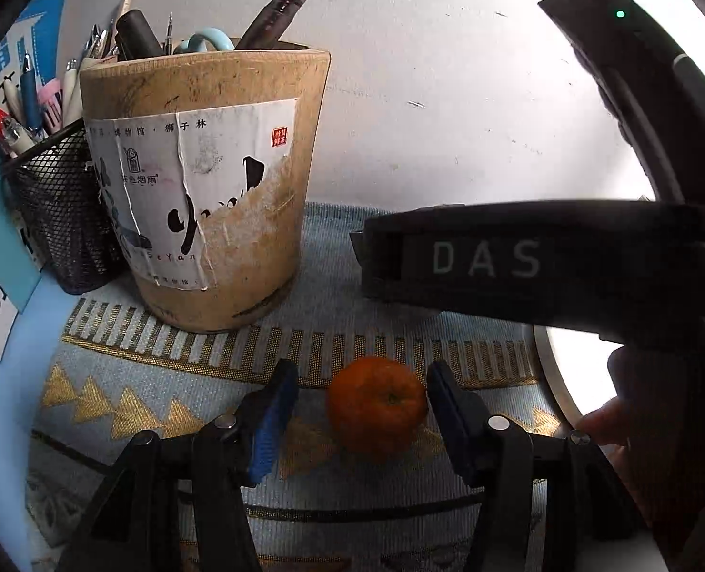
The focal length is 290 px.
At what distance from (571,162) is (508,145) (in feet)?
0.189

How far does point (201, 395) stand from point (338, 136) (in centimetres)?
15.3

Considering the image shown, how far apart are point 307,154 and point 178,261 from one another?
0.202 ft

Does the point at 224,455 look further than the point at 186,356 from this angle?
No

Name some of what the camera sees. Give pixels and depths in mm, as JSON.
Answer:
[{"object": "orange", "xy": [377, 403], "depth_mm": 96}, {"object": "bamboo pot", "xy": [205, 195], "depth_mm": 77}, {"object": "woven blue mat", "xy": [124, 377], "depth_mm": 104}]

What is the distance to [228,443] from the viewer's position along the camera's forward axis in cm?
6.8

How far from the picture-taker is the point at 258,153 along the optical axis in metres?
0.078

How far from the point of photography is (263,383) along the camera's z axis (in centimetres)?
12.2

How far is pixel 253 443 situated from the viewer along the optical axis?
0.069 m

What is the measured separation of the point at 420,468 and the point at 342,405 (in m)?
0.051

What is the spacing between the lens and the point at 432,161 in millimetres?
164

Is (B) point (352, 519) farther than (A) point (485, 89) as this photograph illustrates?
No

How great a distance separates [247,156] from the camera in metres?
0.076

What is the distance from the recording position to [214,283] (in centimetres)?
10.6

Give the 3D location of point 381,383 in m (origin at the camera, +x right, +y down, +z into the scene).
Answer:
(0.010, 0.035, 0.099)

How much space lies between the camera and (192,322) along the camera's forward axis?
0.121m

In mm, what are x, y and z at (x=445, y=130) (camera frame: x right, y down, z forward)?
(54, -92, 148)

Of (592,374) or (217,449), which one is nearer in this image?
(217,449)
